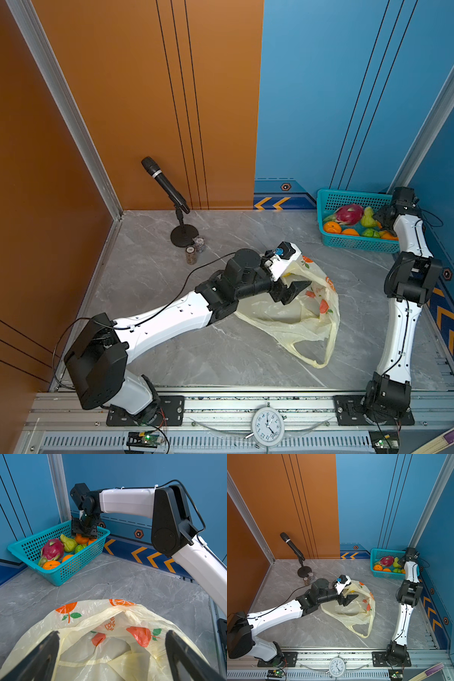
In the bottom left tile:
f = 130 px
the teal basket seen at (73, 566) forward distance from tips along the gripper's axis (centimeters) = 37.1
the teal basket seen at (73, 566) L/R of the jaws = left
